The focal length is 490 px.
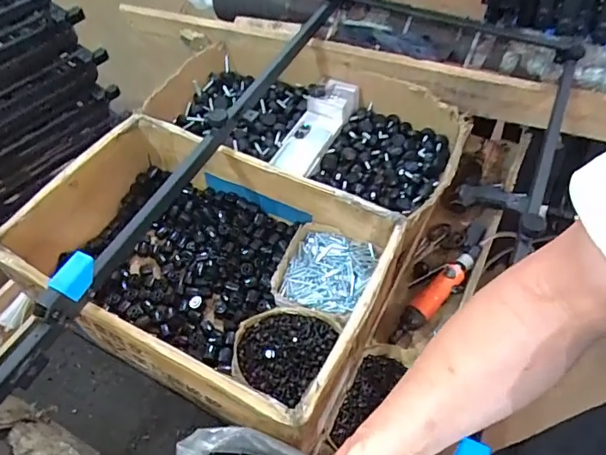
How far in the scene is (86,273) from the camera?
0.58 m

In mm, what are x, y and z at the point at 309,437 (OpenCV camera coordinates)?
(8, 257, 604)

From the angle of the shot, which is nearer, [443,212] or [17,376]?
[17,376]

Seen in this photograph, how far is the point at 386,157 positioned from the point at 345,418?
0.53 metres

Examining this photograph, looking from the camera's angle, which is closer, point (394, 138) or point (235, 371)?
point (235, 371)

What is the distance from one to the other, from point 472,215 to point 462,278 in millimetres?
174

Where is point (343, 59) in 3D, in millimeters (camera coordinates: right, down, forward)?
(86, -358, 1041)

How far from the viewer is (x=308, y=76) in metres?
1.10

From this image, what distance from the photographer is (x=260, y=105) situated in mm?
1118

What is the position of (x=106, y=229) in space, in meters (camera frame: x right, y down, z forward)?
(-0.376, 0.003, 0.923)

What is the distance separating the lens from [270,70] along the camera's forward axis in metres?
1.10

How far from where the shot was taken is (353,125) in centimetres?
103.3

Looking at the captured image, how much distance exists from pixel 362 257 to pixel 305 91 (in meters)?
0.47

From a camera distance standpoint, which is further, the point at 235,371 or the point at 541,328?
the point at 235,371

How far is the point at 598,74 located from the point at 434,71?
297 mm

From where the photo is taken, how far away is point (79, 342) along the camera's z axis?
2.608 ft

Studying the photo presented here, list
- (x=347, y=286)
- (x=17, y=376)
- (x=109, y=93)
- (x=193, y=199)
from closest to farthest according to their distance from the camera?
(x=17, y=376) → (x=347, y=286) → (x=193, y=199) → (x=109, y=93)

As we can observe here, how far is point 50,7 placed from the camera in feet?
4.47

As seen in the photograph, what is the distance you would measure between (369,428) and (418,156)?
67.4cm

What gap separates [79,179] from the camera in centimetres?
81.5

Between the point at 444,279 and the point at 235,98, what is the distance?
2.045 feet

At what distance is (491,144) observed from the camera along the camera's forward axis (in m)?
1.14

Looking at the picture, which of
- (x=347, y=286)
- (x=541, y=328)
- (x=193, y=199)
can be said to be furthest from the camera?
(x=193, y=199)
